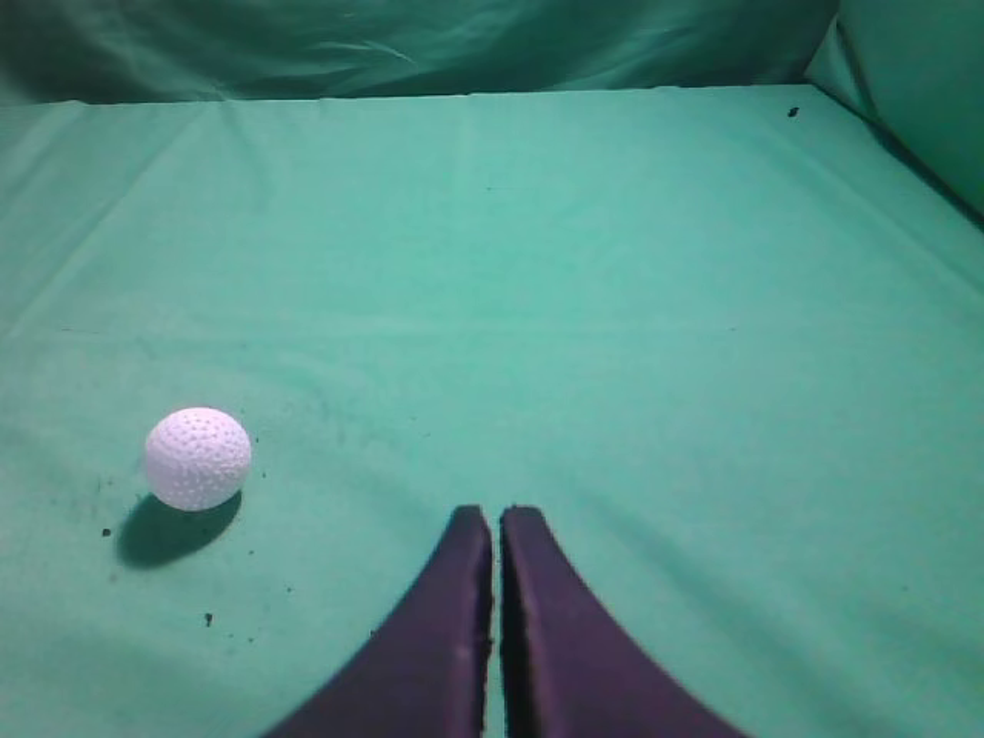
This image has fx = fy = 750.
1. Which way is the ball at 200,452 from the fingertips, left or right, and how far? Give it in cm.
9.8cm to the left.
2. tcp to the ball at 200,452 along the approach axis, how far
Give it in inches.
Roughly 5.1in.
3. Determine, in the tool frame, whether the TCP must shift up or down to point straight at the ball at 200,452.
Down.
